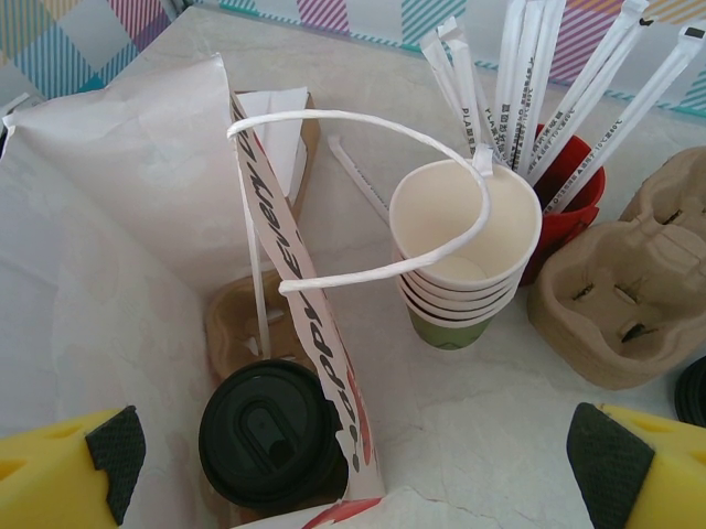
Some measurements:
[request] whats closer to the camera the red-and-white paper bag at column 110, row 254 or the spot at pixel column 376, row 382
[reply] red-and-white paper bag at column 110, row 254
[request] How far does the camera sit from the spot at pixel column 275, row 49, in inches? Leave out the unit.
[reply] 25.0
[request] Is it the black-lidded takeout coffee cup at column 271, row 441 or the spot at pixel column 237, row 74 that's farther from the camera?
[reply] spot at pixel column 237, row 74
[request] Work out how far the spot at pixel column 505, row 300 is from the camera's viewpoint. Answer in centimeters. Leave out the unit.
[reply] 28.2
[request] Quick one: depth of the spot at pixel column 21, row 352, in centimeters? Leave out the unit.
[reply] 18.5
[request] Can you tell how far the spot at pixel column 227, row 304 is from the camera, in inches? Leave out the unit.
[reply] 15.8
